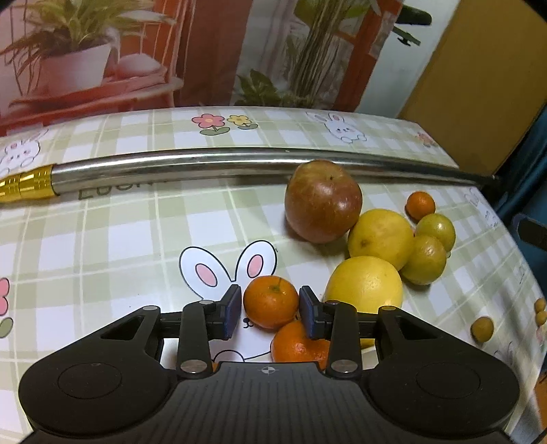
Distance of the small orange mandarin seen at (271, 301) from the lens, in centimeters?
About 14 cm.
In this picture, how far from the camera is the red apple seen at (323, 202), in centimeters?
Close to 18 cm.
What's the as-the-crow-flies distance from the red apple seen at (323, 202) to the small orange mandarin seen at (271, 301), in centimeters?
The distance is about 8 cm.
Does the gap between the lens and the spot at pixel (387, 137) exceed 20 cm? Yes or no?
yes
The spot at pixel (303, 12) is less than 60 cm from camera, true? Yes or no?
yes
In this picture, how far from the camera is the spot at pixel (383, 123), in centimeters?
Estimated at 44 cm.
